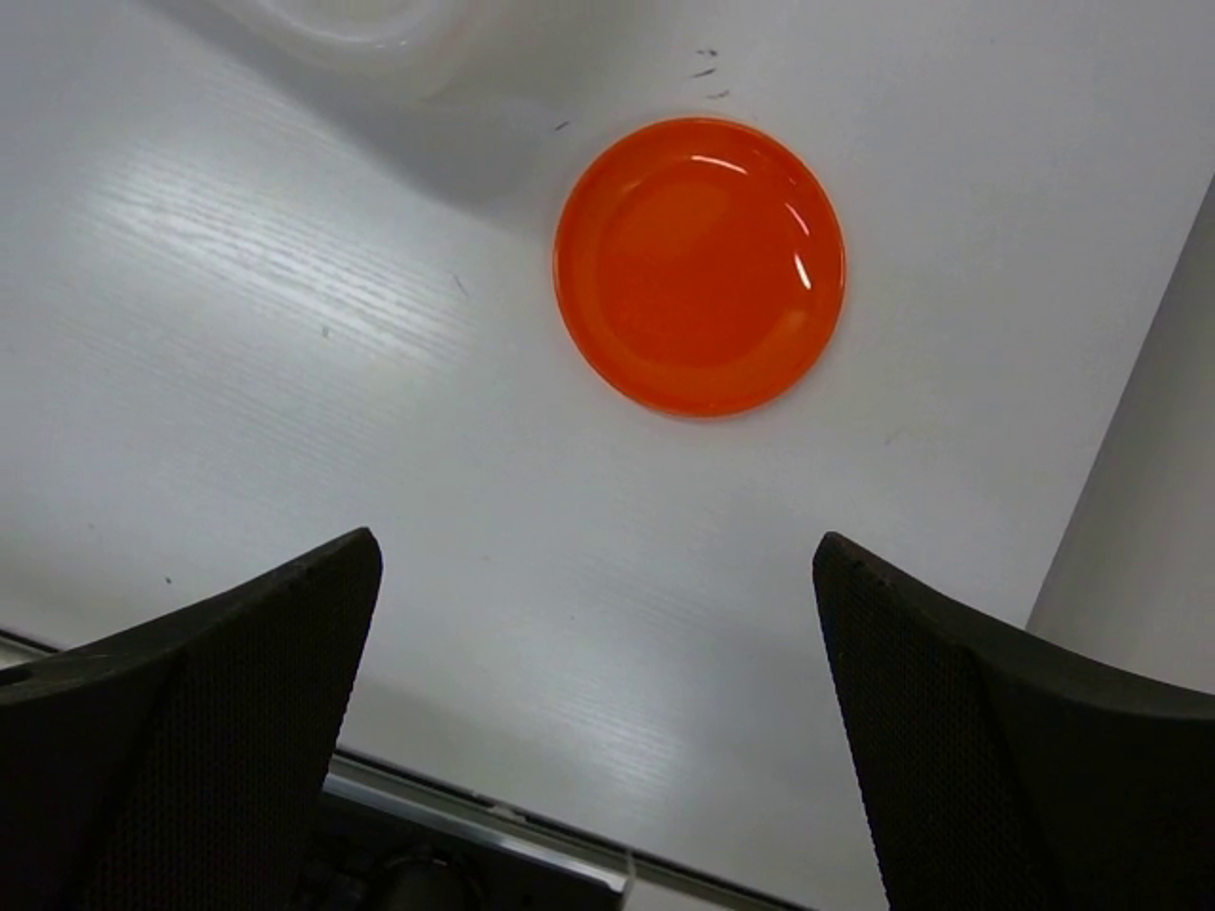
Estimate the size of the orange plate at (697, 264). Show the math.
True size: about 15.0 cm
Edge pixels: (699, 118), (699, 416)
Apparent size = 416 - 118 = 298 px
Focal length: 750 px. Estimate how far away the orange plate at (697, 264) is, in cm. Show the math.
Distance = focal length * true size / apparent size = 750 * 15.0 / 298 = 37.8 cm
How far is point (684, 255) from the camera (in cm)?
38.4
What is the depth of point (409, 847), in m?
0.381
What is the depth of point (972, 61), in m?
0.401
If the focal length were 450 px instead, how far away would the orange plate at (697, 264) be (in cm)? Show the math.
Distance = focal length * true size / apparent size = 450 * 15.0 / 298 = 22.7 cm
